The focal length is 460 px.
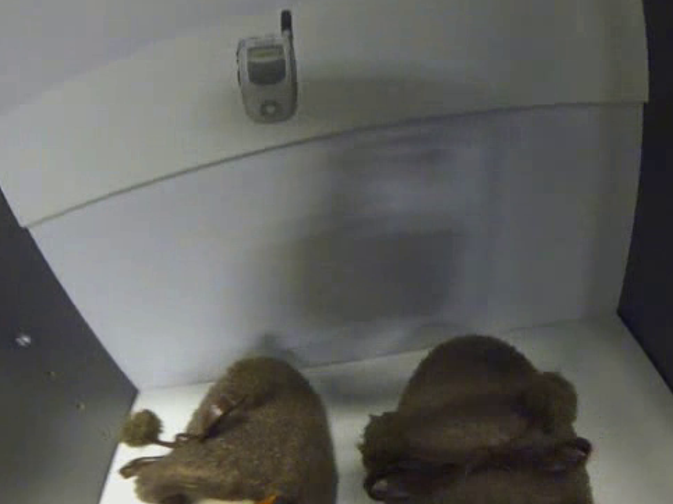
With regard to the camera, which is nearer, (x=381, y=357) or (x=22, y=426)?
(x=22, y=426)

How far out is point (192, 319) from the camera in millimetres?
265

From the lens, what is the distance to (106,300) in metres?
0.259

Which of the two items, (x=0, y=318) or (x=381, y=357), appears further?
(x=381, y=357)

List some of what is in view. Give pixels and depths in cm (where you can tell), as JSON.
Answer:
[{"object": "cabinet floor", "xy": [669, 475], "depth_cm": 14.5}, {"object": "back wall", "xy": [347, 238], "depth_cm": 23.9}, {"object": "small phone", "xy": [265, 75]}, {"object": "shelf", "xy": [459, 64], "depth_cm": 19.2}]

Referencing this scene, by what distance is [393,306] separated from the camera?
260 millimetres

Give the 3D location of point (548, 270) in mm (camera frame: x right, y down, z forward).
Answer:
(122, 10, 245)

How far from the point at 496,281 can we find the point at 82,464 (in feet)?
0.909

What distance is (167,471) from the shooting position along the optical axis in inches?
5.35

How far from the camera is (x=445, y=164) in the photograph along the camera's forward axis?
218 mm

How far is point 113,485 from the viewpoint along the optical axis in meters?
0.217

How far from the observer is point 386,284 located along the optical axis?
252 millimetres

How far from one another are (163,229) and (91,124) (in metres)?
0.078

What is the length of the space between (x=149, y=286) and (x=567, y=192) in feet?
0.795

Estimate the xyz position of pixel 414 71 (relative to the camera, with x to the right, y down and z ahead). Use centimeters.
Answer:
(3.3, -9.7, 19.6)

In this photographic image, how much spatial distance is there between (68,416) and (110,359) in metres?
0.063

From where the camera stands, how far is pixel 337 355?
0.279 m
